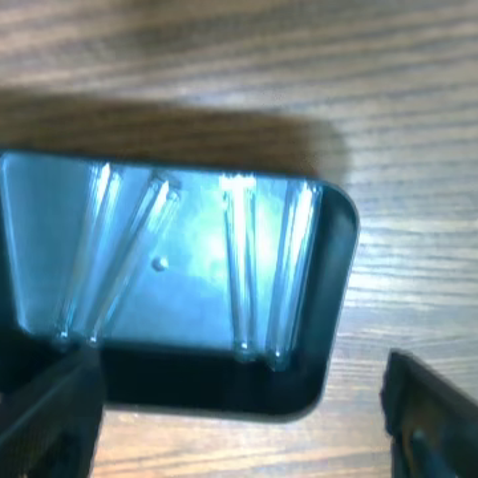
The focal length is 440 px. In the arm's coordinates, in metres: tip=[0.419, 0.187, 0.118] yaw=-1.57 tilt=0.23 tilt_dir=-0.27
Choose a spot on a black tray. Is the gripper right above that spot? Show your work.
Black tray: at (177, 371)
Where the gripper would land: (246, 203)
Offset right in the picture ≈ -0.041 m
Offset up in the picture ≈ -0.094 m
Picture right, in the arm's axes = (cos(yaw), sin(yaw)) = (cos(-1.57), sin(-1.57)) = (0.001, -1.000)
Picture up, in the arm's axes = (-sin(yaw), cos(yaw)) = (1.000, 0.001)
Move = offset right × picture right + offset up × picture up = -0.041 × (0.001, -1.000) + (-0.094) × (1.000, 0.001) = (-0.094, 0.041) m
Target = tip + move = (0.419, 0.187) + (-0.094, 0.041) = (0.325, 0.228) m
Distance to move = √((-0.094)² + 0.041²) = 0.103 m
Lined up (within 0.02 m)? 0.103 ≥ 0.02, so no
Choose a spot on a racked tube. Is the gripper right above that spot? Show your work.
Racked tube: at (303, 193)
Where the gripper would land: (246, 203)
Offset right in the picture ≈ 0.029 m
Offset up in the picture ≈ 0.005 m
Picture right, in the arm's axes = (cos(yaw), sin(yaw)) = (cos(-1.57), sin(-1.57)) = (0.001, -1.000)
Picture up, in the arm's axes = (-sin(yaw), cos(yaw)) = (1.000, 0.001)
Move = offset right × picture right + offset up × picture up = 0.029 × (0.001, -1.000) + 0.005 × (1.000, 0.001) = (0.005, -0.029) m
Target = tip + move = (0.419, 0.187) + (0.005, -0.029) = (0.424, 0.158) m
Distance to move = √(0.005² + (-0.029)²) = 0.029 m
Lined up (within 0.02 m)? 0.029 ≥ 0.02, so no
